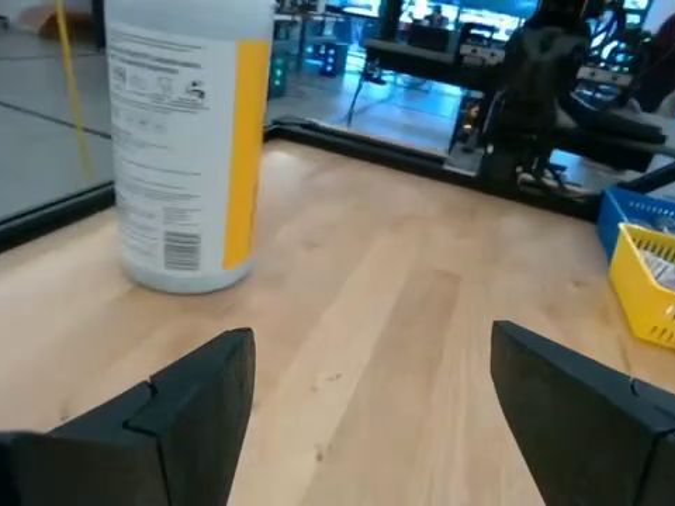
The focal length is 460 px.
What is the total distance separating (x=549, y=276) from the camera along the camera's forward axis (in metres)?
0.482

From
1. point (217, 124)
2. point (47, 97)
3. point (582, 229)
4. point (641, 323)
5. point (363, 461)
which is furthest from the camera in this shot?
point (47, 97)

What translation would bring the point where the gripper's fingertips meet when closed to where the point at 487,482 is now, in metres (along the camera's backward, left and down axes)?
(-0.138, -0.074, 0.106)

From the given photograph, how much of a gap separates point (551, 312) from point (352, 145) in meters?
0.428

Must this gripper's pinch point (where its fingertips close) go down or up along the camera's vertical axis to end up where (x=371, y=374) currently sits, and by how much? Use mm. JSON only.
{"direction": "down", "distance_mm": 62}

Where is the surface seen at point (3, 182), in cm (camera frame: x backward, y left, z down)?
(-226.7, 170.1, -36.2)

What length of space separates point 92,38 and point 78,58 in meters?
0.625

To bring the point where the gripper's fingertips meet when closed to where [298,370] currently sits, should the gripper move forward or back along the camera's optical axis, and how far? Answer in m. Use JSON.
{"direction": "forward", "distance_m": 0.190}

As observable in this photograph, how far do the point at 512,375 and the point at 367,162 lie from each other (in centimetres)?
65.8

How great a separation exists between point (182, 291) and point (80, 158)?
275.8cm

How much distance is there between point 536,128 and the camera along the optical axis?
642 millimetres

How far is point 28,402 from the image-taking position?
0.792ft

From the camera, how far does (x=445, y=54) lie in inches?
44.13

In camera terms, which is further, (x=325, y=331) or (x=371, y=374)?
(x=325, y=331)

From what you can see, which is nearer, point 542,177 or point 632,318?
point 632,318

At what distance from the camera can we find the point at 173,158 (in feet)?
0.974

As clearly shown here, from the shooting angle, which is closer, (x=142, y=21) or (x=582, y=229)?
(x=142, y=21)

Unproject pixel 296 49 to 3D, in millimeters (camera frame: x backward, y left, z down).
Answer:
(-5229, 480, -2332)

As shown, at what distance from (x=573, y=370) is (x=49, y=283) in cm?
36.2

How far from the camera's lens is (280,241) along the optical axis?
45.3 centimetres

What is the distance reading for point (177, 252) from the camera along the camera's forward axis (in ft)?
1.084

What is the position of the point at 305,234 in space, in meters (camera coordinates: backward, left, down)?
(-0.475, 0.033, -0.020)

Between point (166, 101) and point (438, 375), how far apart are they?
9.98 inches

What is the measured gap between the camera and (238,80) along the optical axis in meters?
0.287

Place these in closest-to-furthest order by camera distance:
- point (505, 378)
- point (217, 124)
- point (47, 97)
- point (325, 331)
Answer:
1. point (505, 378)
2. point (217, 124)
3. point (325, 331)
4. point (47, 97)

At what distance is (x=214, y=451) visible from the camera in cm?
7.8

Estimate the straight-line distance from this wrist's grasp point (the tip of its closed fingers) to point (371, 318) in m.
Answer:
0.258
